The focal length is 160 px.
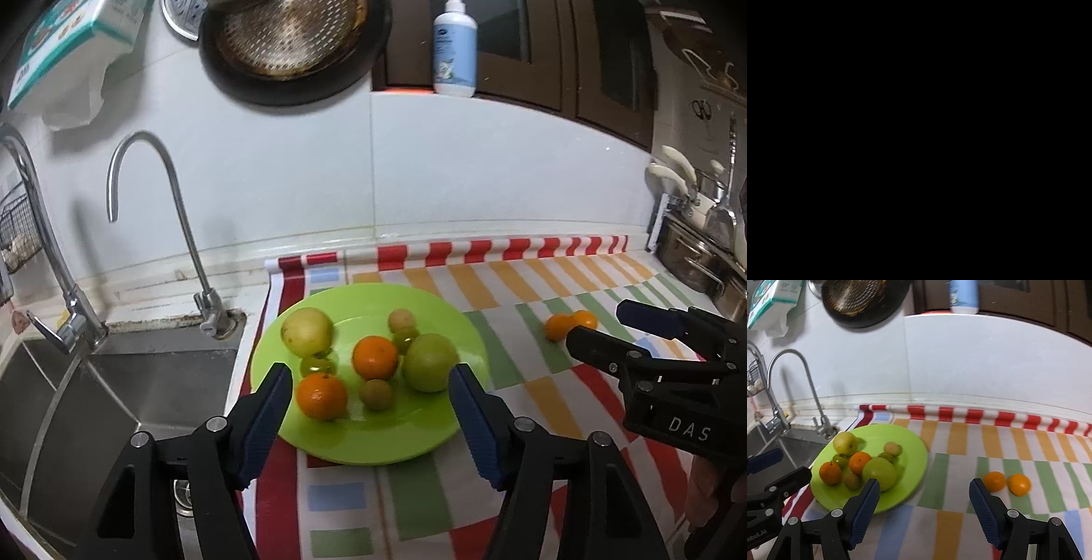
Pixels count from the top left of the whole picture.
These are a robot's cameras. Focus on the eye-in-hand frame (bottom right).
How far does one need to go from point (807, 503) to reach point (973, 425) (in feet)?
1.248

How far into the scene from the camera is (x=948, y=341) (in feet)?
1.020

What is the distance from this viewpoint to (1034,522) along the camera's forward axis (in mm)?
59

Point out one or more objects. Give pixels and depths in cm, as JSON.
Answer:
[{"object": "lime green plate", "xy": [911, 465], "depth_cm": 25.9}, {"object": "large green fruit", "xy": [879, 470], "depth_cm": 21.3}]

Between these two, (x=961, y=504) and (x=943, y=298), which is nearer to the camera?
(x=961, y=504)

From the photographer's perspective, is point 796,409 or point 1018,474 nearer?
point 1018,474

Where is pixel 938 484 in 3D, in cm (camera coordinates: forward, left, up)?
(23.7, -2.9, -9.9)

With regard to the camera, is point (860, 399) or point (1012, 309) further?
point (860, 399)

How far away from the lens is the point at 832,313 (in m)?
0.282

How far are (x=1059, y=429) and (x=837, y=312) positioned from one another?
1.987 ft

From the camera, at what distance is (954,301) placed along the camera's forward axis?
0.891ft

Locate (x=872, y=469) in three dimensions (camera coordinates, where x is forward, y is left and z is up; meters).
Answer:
(0.213, 0.065, -0.068)

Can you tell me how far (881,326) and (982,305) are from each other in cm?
24.0

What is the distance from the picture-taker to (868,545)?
156 mm

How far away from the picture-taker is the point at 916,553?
14.7cm

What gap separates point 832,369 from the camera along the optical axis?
1.333 ft

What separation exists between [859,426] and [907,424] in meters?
0.129

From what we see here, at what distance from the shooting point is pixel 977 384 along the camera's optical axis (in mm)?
345
